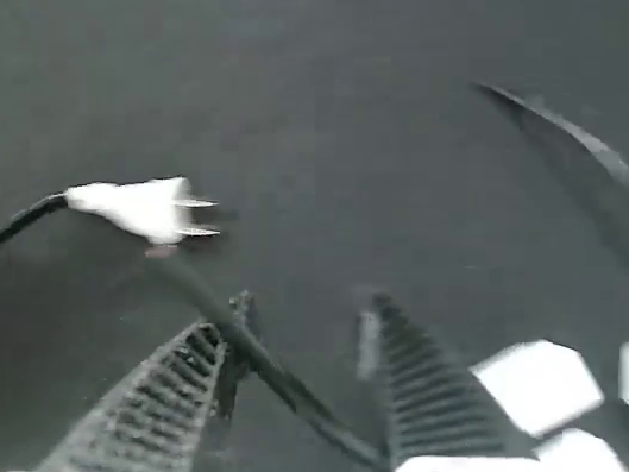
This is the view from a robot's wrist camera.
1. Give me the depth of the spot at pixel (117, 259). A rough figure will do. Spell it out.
twenty-one centimetres
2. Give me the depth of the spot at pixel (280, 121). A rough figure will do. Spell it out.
twenty-four centimetres
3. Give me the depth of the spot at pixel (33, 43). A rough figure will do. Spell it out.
twenty-four centimetres
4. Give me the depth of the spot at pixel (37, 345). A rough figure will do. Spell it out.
twenty centimetres
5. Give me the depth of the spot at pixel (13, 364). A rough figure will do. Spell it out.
twenty centimetres
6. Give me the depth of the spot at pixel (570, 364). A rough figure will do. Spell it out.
twenty-one centimetres
